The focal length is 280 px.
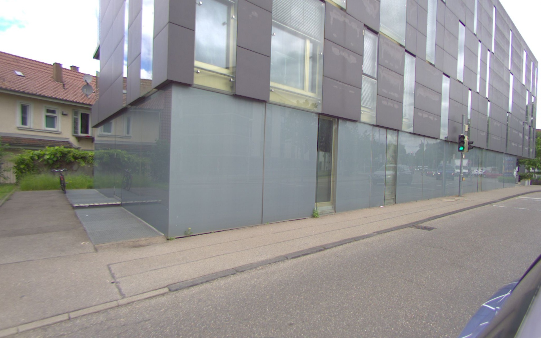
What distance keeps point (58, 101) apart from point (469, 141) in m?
25.8

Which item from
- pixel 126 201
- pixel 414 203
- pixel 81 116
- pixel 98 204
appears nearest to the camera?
pixel 98 204

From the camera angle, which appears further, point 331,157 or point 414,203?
point 414,203

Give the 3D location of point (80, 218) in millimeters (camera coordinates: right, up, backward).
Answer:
(-4467, -1224, -6713)

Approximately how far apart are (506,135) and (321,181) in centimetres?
2144

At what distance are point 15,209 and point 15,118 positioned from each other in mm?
13795

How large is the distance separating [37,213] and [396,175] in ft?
39.7

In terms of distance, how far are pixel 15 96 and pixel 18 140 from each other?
2.63 m

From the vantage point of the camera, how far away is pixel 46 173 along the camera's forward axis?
13584mm

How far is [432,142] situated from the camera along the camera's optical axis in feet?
44.3

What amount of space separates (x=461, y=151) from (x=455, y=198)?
164 inches

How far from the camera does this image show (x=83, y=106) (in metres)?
20.7

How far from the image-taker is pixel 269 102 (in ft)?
23.4

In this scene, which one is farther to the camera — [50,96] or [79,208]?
[50,96]

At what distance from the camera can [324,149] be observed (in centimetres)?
1019

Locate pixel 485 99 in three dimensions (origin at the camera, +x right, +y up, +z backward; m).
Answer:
(14.19, 4.17, -18.13)

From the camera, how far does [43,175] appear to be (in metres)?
13.4

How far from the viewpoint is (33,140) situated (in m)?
18.0

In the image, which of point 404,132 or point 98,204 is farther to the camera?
point 404,132

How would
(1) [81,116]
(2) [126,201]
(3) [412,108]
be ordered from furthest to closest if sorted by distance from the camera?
(1) [81,116] → (3) [412,108] → (2) [126,201]

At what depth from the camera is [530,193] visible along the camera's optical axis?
16.9 m

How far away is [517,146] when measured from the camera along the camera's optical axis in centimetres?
2387

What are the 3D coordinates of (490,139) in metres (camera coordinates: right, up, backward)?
(15.32, 1.77, -19.12)
